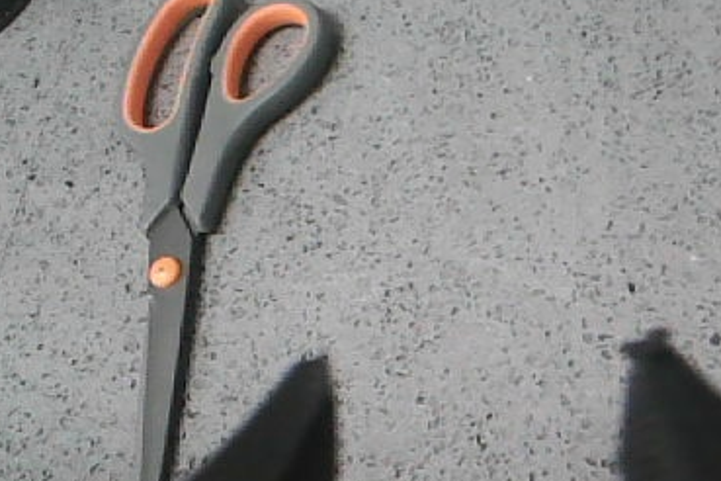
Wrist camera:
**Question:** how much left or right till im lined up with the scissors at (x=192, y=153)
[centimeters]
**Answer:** Estimate: 9.9 centimeters left.

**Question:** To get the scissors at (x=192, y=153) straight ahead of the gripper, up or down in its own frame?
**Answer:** It's down in the gripper's frame.

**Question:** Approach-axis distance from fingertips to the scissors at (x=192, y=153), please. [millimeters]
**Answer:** I'd say 216 millimeters.

